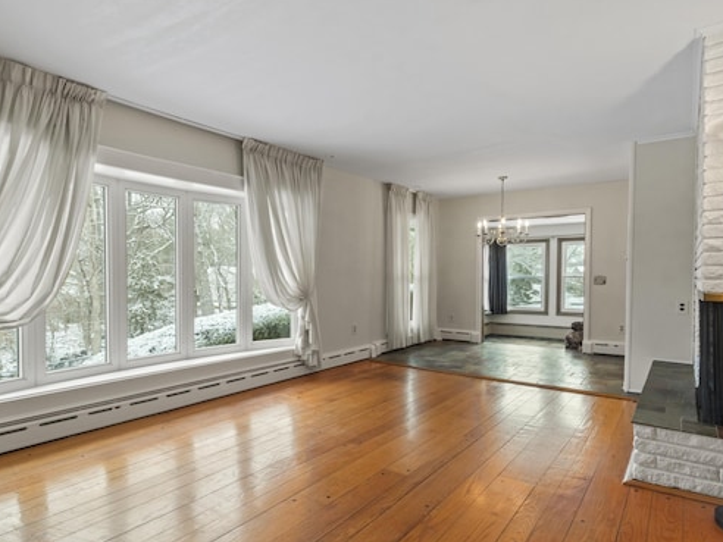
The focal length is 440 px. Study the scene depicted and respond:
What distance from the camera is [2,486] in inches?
93.8

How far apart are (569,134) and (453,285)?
392 centimetres

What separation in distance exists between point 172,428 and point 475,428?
7.72 feet

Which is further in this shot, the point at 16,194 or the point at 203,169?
the point at 203,169

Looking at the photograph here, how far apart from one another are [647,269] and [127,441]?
4912 mm

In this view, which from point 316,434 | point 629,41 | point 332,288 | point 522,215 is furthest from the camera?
point 522,215

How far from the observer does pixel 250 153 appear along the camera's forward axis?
14.4 feet

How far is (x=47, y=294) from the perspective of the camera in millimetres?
2908

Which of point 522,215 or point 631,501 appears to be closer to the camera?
point 631,501

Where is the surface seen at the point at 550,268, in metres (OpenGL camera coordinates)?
(3.86, 0.06, -9.08)

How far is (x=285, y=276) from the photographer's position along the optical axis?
475 cm

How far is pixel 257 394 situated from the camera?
4.33 meters

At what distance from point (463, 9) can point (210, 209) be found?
307cm

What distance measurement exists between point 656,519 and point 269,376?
3509 mm

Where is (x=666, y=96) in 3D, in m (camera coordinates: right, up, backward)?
(2.31, 1.33, -3.39)

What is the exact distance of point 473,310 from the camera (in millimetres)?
7702

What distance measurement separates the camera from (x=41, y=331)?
10.4 feet

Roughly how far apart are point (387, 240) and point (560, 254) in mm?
4374

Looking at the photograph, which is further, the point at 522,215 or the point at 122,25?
the point at 522,215

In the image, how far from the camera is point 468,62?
9.23 feet

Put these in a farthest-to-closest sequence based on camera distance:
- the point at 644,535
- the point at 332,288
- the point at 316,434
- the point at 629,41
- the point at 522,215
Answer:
the point at 522,215 → the point at 332,288 → the point at 316,434 → the point at 629,41 → the point at 644,535

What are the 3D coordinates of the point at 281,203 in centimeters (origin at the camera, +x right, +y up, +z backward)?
(-88, 73, -470)

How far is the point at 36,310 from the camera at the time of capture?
2856 millimetres
